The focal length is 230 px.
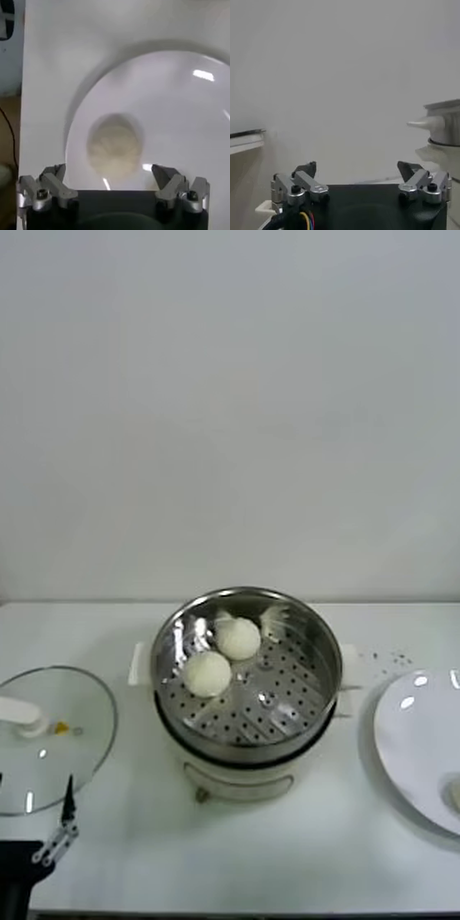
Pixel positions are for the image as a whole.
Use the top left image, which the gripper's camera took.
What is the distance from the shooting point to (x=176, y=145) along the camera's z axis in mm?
363

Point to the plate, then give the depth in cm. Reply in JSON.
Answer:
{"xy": [207, 126], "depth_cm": 36.3}

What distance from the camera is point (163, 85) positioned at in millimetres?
349

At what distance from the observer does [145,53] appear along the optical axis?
1.178 ft

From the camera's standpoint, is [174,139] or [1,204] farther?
[1,204]

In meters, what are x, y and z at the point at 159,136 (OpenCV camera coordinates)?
(0.068, 0.034, 0.360)

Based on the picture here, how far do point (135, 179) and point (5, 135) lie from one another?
0.95m

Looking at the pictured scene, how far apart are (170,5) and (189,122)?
0.594 feet

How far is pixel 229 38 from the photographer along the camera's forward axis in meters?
0.36

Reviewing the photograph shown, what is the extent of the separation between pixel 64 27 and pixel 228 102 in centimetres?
27.5

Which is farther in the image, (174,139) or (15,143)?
(15,143)

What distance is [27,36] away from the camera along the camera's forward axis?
350 mm

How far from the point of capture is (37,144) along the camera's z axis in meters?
0.35

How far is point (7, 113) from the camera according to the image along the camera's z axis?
1.08m

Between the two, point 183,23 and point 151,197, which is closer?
point 151,197

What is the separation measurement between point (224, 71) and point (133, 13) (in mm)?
160

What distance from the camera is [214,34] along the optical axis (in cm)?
36.4

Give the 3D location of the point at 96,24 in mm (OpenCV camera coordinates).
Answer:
(-30, -140, 354)
